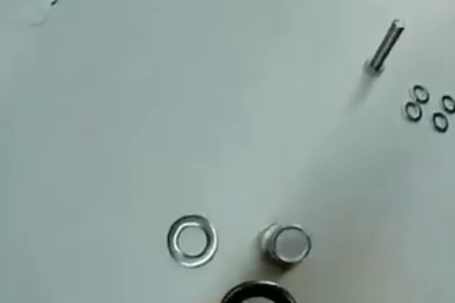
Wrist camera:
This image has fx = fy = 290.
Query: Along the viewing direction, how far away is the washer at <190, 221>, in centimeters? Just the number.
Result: 20.7
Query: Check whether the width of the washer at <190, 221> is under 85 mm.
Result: yes
